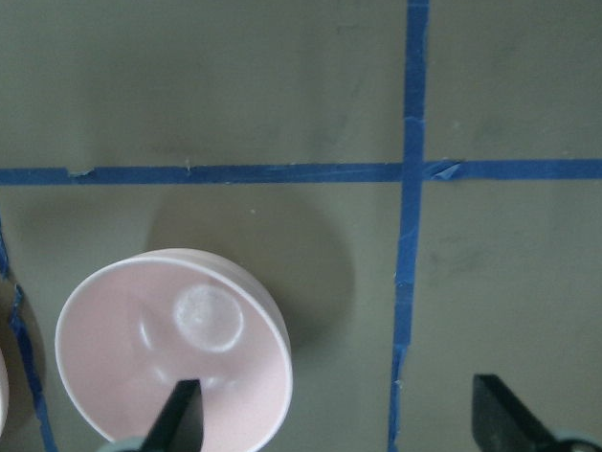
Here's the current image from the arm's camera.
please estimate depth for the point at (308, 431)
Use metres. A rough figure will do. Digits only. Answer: 0.28
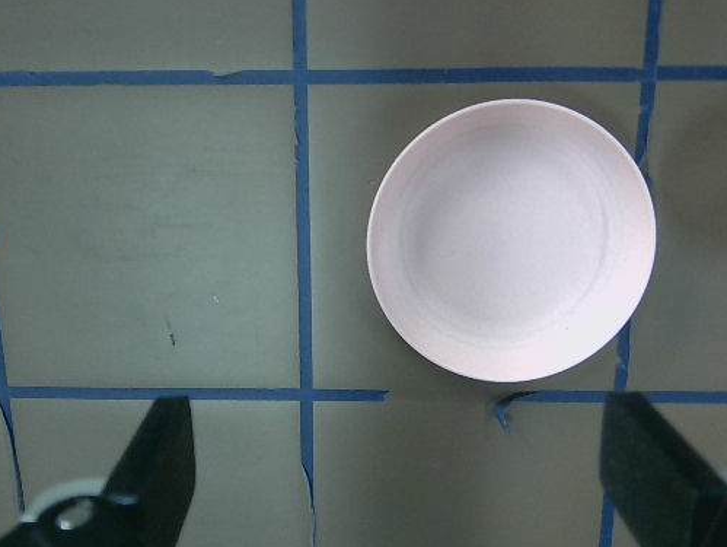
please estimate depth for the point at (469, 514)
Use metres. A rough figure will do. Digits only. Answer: 0.55
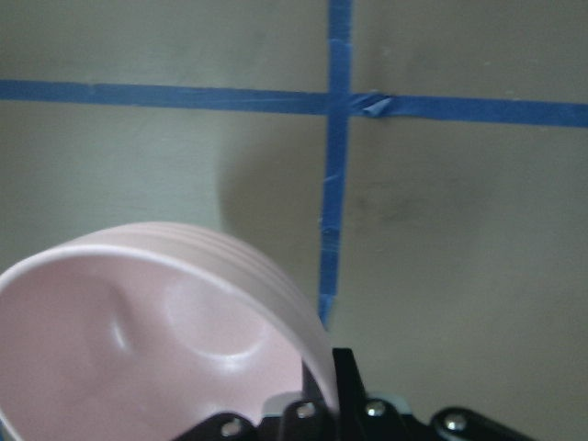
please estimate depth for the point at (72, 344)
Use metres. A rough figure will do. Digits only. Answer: 0.15
